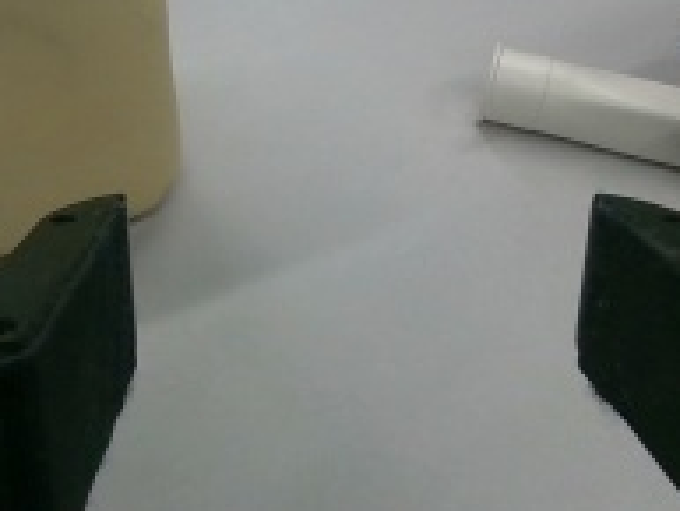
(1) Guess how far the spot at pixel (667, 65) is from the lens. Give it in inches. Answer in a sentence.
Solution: The spot at pixel (667, 65) is at a depth of 11.6 in.
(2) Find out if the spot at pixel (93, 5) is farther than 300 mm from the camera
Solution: No
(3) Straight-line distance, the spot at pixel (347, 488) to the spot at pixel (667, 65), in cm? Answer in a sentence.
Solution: The vector from the spot at pixel (347, 488) to the spot at pixel (667, 65) has a length of 21.2 cm.
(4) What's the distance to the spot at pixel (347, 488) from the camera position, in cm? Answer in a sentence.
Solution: The camera sees the spot at pixel (347, 488) at a depth of 17.6 cm.
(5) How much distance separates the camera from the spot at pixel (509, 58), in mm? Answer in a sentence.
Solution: From where the picture was taken, the spot at pixel (509, 58) is about 248 mm away.
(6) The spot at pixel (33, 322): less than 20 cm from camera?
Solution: Yes
